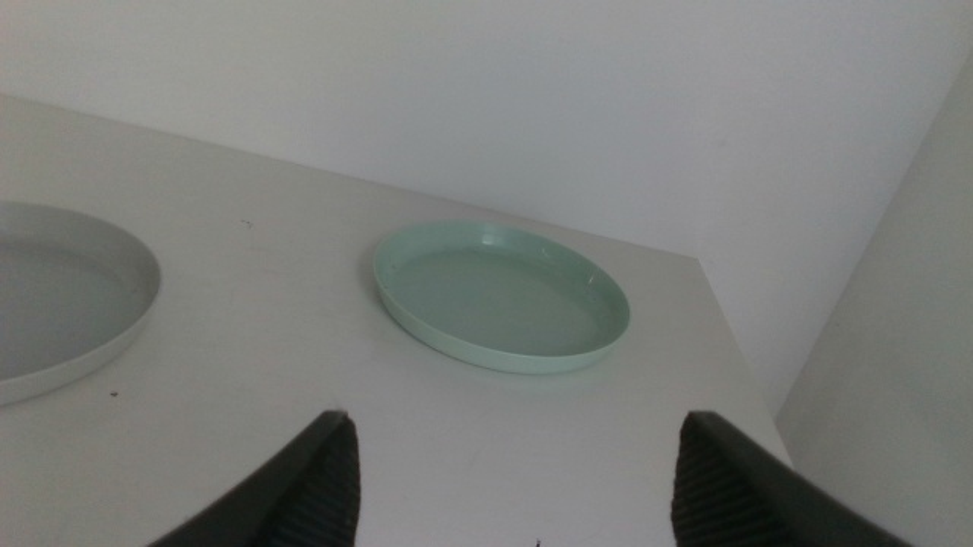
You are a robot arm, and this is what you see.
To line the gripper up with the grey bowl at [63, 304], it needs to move 10 inches to the left.
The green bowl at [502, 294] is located 16 inches from the end effector's fingertips.
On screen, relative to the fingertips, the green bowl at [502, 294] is higher.
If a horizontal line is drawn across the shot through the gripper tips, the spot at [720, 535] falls below it.
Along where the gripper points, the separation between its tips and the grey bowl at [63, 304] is 10 inches.
